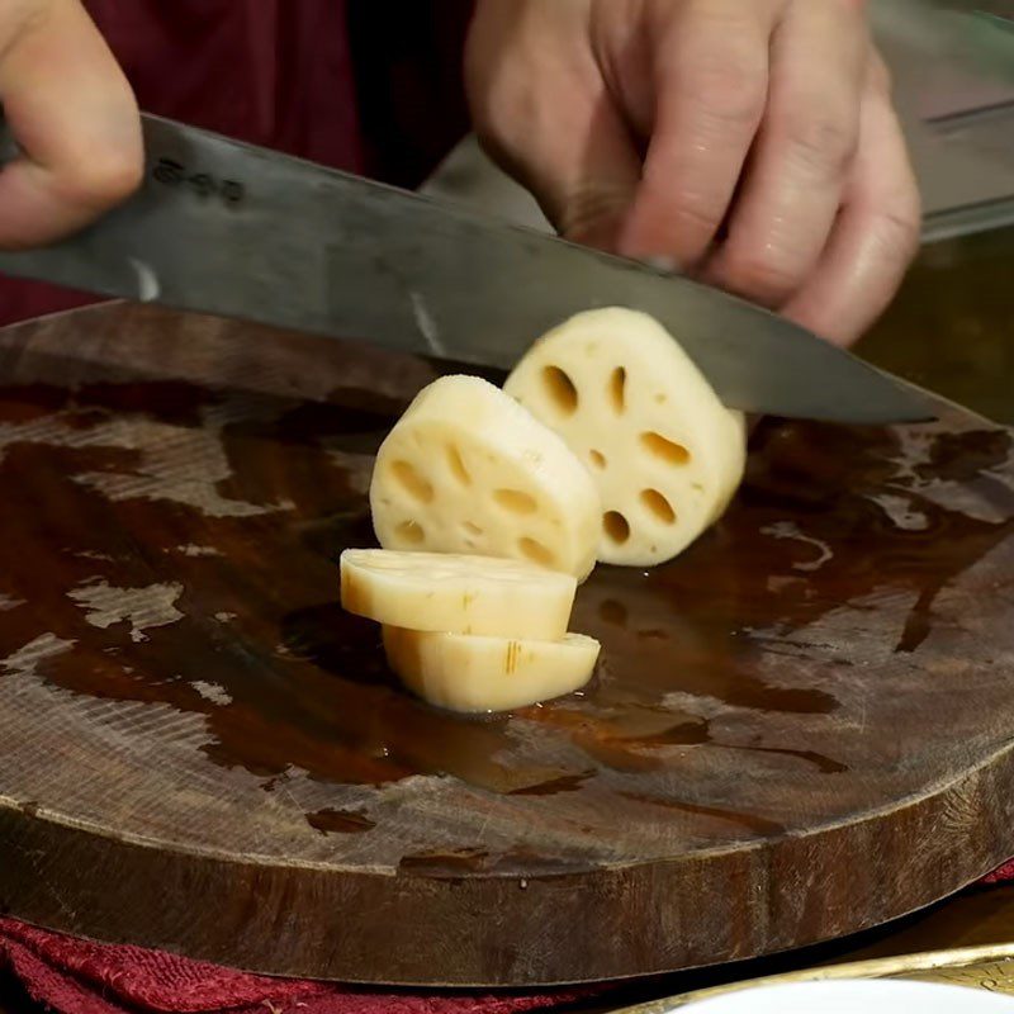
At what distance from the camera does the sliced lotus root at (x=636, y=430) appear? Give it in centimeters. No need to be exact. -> 57 centimeters
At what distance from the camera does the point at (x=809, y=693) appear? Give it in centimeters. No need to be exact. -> 53 centimeters
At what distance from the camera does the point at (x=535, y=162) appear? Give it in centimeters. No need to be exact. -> 68 centimeters
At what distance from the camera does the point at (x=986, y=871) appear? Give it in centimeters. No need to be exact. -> 50 centimeters
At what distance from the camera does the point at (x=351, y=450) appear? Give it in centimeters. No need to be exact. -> 62 centimeters
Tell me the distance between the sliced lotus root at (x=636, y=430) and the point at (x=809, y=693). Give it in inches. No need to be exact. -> 3 inches
